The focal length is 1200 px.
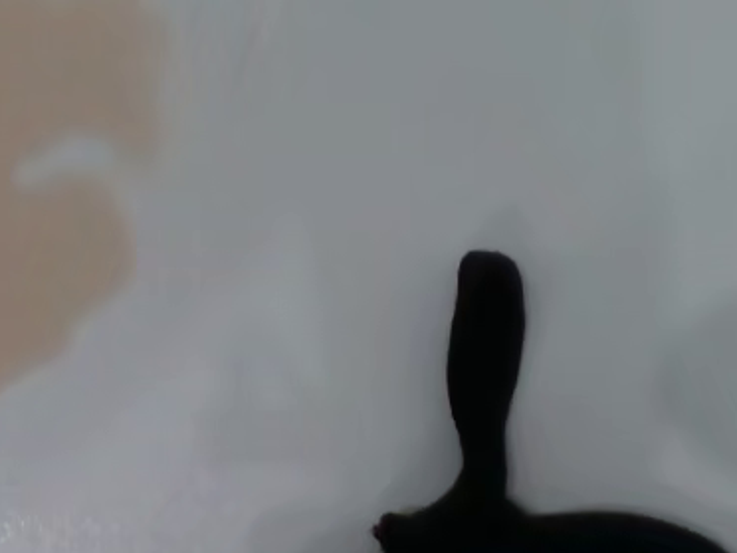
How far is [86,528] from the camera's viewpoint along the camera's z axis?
18.6 cm

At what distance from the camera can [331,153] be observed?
20.0 cm

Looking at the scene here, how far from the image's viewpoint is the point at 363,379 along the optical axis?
0.19 meters

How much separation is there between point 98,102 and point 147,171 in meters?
0.01

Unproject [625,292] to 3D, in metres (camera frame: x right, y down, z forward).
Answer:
(0.041, 0.003, 0.198)

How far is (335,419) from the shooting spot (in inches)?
7.54

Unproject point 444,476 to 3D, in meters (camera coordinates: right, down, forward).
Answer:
(0.012, 0.032, 0.191)

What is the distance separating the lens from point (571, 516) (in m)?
0.19

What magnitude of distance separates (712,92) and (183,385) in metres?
0.10

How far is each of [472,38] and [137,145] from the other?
0.06 m

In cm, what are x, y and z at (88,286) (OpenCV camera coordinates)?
(-4.6, 0.2, 19.4)

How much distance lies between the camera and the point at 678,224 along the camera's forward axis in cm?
20.0

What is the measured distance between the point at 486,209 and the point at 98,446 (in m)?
0.07

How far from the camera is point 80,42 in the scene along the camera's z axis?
201 mm

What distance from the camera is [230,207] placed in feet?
0.65

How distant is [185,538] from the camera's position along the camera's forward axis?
18.7cm
